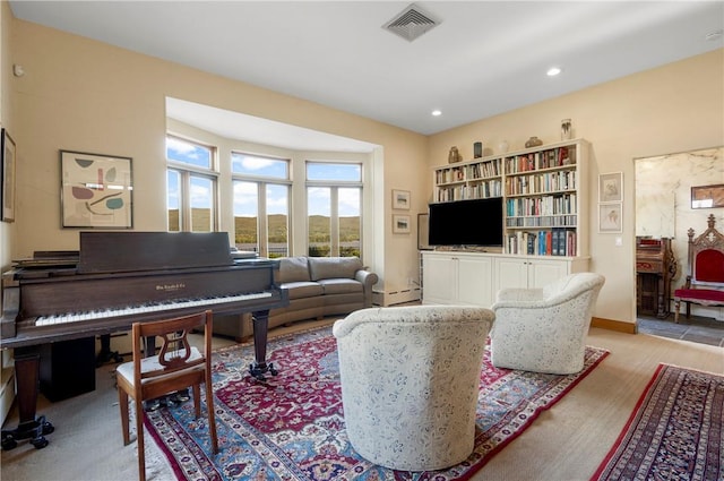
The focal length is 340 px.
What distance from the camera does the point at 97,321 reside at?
2.08 metres

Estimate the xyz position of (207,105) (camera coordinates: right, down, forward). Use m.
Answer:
(-1.78, -1.55, 3.92)

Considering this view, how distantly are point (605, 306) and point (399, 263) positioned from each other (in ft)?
9.86

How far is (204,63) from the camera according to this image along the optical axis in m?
3.69

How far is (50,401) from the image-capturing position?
8.39 ft

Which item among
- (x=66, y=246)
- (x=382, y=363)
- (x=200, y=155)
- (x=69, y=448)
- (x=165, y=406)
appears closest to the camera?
(x=382, y=363)

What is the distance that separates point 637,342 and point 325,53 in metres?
4.62

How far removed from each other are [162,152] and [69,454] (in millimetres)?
2769

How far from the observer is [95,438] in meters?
2.08

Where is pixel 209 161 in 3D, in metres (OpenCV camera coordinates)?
(-2.35, -1.22, 5.25)

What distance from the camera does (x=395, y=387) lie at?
5.51 ft

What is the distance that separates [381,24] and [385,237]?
338cm

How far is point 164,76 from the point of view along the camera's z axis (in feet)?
11.9

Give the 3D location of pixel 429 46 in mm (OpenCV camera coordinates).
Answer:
(666, -1914, 3361)

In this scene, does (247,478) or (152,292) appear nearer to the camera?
(247,478)

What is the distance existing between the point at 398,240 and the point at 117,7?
4.61 metres

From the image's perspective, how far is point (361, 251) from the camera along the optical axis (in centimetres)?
648

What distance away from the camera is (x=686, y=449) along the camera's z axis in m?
1.91

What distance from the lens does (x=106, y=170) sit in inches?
129

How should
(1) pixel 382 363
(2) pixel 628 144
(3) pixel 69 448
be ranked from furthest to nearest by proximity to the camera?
(2) pixel 628 144
(3) pixel 69 448
(1) pixel 382 363

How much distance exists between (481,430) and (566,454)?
1.48 ft

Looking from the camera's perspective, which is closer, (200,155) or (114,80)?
(114,80)

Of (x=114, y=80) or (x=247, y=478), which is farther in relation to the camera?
(x=114, y=80)
